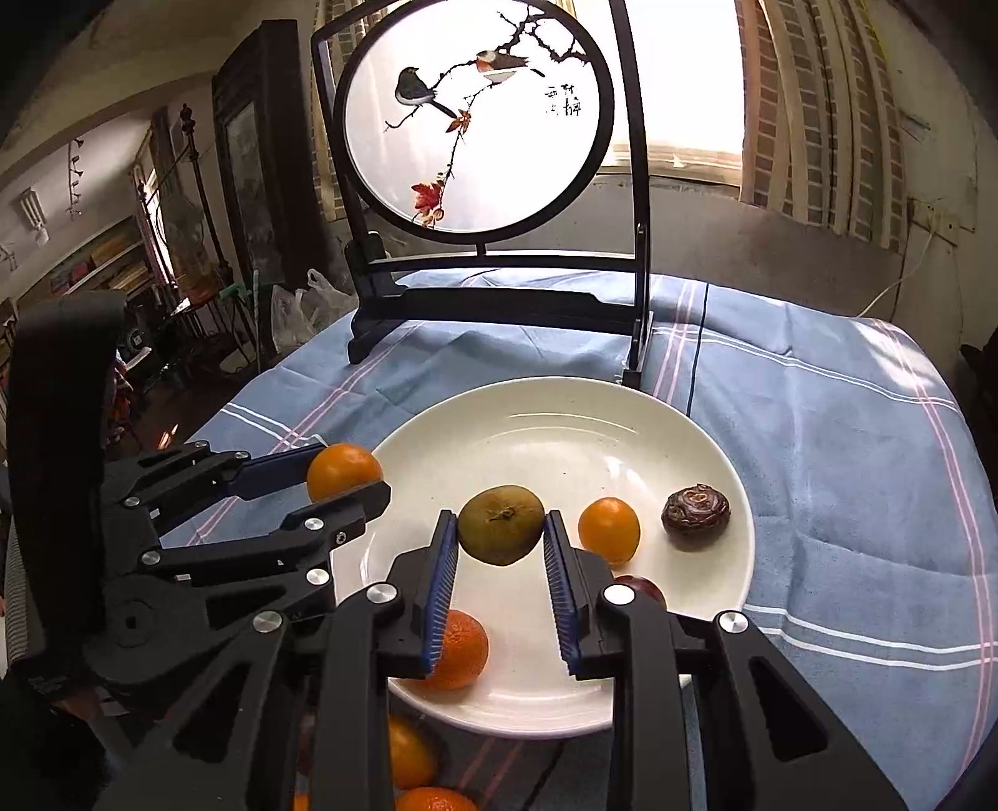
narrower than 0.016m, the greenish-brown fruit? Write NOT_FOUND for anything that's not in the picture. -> no
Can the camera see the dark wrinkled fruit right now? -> yes
